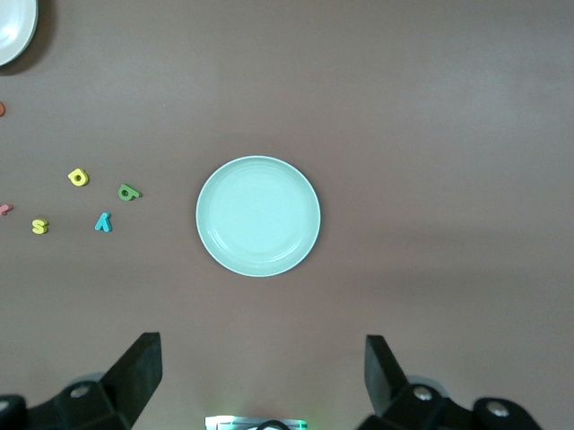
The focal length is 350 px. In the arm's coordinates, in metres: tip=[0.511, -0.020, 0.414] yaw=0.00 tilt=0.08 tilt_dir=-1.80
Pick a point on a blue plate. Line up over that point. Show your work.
Blue plate: at (257, 212)
Going straight down, the gripper lands at: (284, 205)
Offset right in the picture ~ -0.044 m
Offset up in the picture ~ -0.012 m
Picture right, in the arm's axes = (cos(yaw), sin(yaw)) = (cos(0.00), sin(0.00)) = (1.000, 0.000)
Picture up, in the arm's axes = (-sin(yaw), cos(yaw)) = (0.000, 1.000)
Move = offset right * picture right + offset up * picture up = -0.044 * (1.000, 0.000) + (-0.012) * (0.000, 1.000) = (-0.044, -0.012) m
New position = tip + move = (0.511, -0.020) + (-0.044, -0.012) = (0.467, -0.032) m
Length of the move = sqrt((-0.044)**2 + (-0.012)**2) = 0.046 m
Lined up before the move (within 0.02 m)? 0.046 >= 0.02, so no
